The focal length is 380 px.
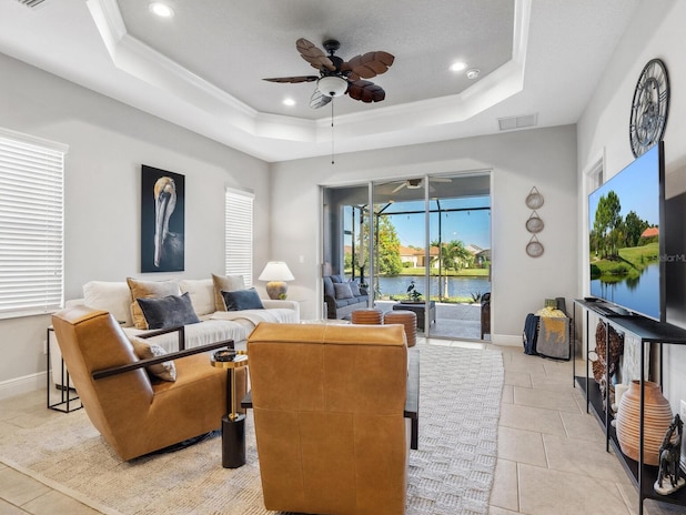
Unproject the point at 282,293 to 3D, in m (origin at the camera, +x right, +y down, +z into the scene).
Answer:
(-0.95, 0.56, 5.97)

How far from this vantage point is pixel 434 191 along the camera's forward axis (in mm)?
5720

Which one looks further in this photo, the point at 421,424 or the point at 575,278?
the point at 575,278

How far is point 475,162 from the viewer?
5.35 metres

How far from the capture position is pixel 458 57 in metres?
3.79

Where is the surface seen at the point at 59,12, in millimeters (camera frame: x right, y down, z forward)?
(-1986, -1714, 2644)

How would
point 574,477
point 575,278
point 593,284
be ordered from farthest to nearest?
point 575,278 > point 593,284 > point 574,477

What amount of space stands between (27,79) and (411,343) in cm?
476

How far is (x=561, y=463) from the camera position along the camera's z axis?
2168mm

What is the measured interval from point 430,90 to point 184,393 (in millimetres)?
4167

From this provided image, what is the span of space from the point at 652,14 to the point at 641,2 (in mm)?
237

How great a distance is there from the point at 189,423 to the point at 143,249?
2750 mm

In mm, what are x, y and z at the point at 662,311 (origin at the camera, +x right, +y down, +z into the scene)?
(1451, 245, 1752)

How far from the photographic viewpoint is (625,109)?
2946 millimetres

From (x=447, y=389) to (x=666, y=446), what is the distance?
1.77 meters

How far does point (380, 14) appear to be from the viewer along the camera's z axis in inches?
122

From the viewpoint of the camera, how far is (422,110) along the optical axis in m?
5.00

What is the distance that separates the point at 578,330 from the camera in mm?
4719

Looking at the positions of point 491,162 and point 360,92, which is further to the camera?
point 491,162

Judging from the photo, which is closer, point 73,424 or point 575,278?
point 73,424

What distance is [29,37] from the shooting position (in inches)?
115

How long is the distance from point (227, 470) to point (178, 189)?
3.70 metres

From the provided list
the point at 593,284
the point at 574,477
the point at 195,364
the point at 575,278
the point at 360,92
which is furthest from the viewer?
the point at 575,278
